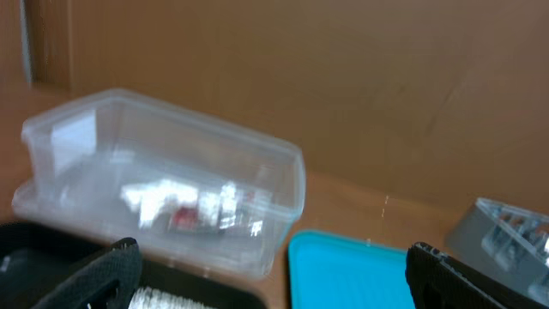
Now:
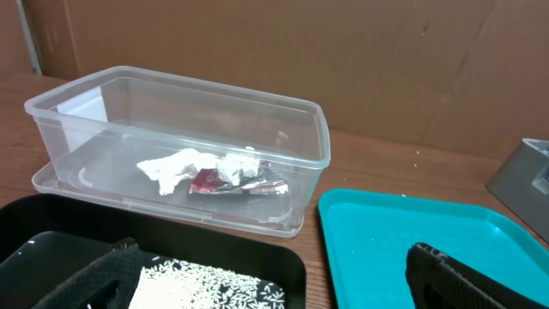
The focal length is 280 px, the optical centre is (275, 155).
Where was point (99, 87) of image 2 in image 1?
[93, 110]
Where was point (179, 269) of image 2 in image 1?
[151, 298]
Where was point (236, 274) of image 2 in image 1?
[204, 306]
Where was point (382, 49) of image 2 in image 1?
[361, 103]
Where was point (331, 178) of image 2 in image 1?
[304, 218]
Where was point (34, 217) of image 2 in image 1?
[12, 235]
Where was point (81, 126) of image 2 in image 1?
[72, 149]
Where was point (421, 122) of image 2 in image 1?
[392, 171]
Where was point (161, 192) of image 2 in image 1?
[141, 218]
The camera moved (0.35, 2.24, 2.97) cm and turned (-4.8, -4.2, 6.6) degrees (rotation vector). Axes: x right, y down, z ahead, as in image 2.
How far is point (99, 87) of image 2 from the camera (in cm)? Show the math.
Same point in image 1: (93, 110)
Lens distortion: small
Corrected for the turn = (93, 110) rotated by (4.8, 4.2, -6.6) degrees = (114, 108)
Shift in y = 108 - 87 = 21 px
Pixels from centre = 108 - 155 = -47 px
Depth = (focal length * move down - pixels from centre * move ahead) / shift = (280 * 2.24 - (-47) * 2.97) / 21 = (627.2 - (-139.59)) / 21 = 766.79 / 21 = 36.5 cm
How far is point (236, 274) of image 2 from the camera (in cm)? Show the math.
Same point in image 1: (204, 306)
Lens distortion: small
Corrected for the turn = (204, 306) rotated by (4.8, 4.2, -6.6) degrees = (243, 281)
Shift in x = 243 - 236 = 7 px, too small to triangulate
Depth ~ 26.8 cm
